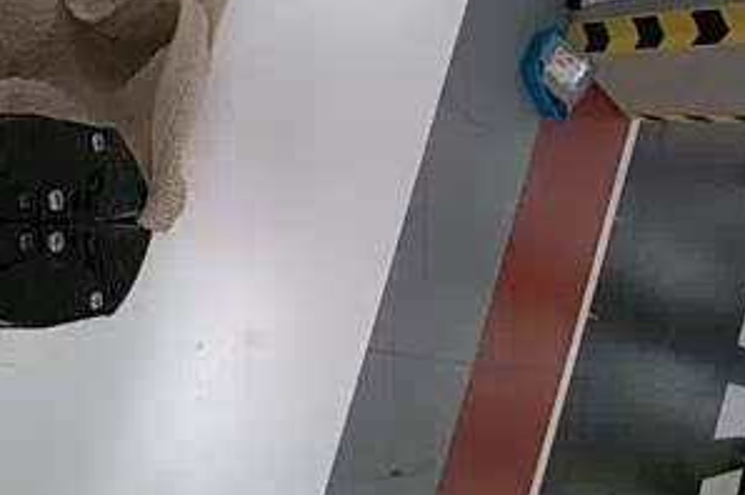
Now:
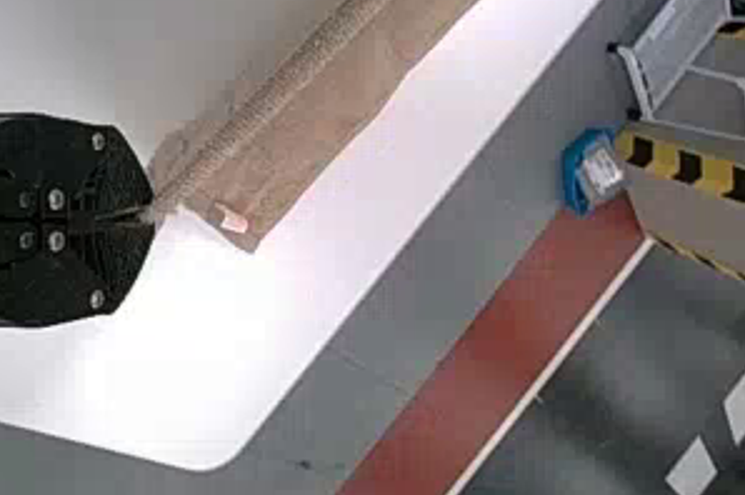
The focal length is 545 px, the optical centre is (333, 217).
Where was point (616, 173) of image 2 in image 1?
[580, 66]
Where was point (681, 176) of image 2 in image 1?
[643, 43]
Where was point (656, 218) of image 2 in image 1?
[634, 97]
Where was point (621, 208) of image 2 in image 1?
[597, 99]
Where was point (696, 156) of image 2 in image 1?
[651, 17]
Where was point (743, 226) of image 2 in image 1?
[725, 66]
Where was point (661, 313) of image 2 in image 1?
[673, 188]
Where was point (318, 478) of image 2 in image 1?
[415, 481]
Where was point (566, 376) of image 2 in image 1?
[608, 285]
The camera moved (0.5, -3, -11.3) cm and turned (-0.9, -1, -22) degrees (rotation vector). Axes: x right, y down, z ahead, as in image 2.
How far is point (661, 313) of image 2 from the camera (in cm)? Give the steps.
Match in image 1: (673, 188)
Lens distortion: small
With the camera's turn undone = (673, 188) rotated by (0.9, 1, 22) degrees = (673, 312)
Disparity in x = 673 - 661 = 12 px
Pixels from centre = 673 - 333 = 340 px
Depth = (focal length * move right - pixels from centre * move ahead) / disparity = (545 * 0.5 - 340 * (-11.3)) / 12 = (272.5 - (-3842)) / 12 = 4114.5 / 12 = 342.9 cm
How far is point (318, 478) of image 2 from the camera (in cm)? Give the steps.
Match in image 1: (415, 481)
Lens distortion: small
With the camera's turn undone = (415, 481) rotated by (0.9, 1, 22) degrees = (321, 484)
Disparity in y = 484 - 478 = 6 px, too small to triangulate
Estimated depth ~ 204.1 cm
